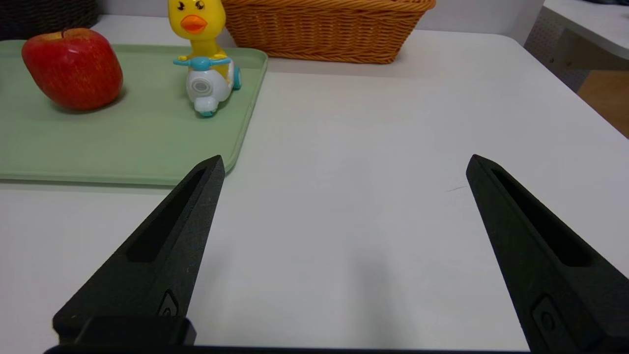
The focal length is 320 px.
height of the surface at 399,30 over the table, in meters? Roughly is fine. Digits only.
0.05
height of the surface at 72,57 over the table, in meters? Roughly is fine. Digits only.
0.06
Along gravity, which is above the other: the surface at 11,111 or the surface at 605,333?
surface at 605,333
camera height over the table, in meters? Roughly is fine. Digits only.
0.19
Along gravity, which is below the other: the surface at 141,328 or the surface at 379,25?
surface at 379,25
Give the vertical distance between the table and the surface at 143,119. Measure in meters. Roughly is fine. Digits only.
0.00
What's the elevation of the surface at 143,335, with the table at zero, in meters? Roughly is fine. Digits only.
0.13
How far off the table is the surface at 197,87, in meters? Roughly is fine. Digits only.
0.03
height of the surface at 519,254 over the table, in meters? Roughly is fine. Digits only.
0.11
